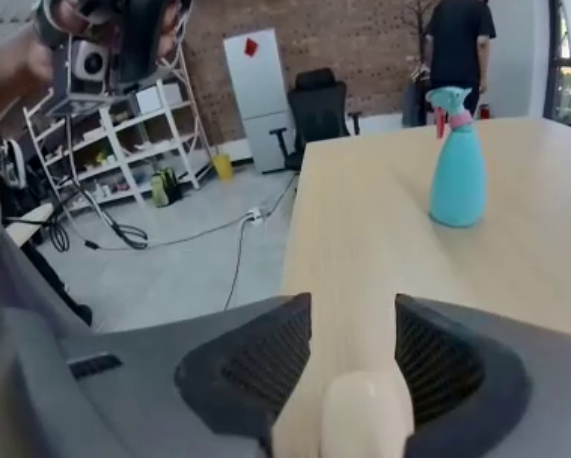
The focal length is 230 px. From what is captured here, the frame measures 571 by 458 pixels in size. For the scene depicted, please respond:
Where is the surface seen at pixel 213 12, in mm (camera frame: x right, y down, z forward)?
(-1071, -2484, 2092)

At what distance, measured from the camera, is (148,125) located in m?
3.023

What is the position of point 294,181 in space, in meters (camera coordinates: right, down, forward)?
(0.081, -0.474, 2.301)

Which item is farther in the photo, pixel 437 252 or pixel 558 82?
pixel 558 82

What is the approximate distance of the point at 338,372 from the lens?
0.187 m

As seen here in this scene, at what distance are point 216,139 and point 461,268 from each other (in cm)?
336.6

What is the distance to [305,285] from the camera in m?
0.276

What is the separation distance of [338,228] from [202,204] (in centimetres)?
231.6

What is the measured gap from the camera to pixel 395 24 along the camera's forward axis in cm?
182.3

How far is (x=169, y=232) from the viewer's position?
7.040 feet

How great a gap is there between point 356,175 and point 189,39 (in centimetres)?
321.4

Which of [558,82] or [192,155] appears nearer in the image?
[558,82]

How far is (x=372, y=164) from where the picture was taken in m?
0.486

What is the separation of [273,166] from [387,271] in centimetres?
250.8

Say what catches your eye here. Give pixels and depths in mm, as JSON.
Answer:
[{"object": "person", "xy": [457, 58], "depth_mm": 1020}, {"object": "bottle", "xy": [454, 164], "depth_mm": 220}]

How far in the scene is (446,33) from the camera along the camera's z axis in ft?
3.180

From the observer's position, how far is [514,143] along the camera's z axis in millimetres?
386

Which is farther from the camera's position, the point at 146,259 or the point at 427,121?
the point at 427,121
